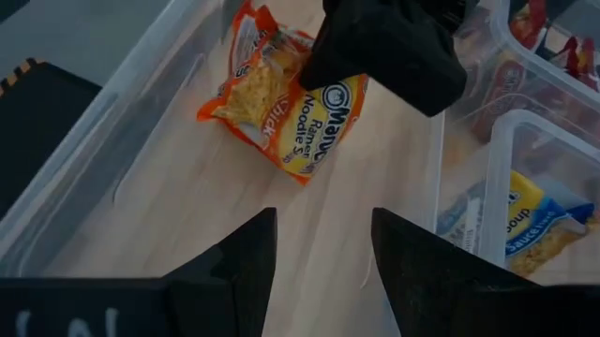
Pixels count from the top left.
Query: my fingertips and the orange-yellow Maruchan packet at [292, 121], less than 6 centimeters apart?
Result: No
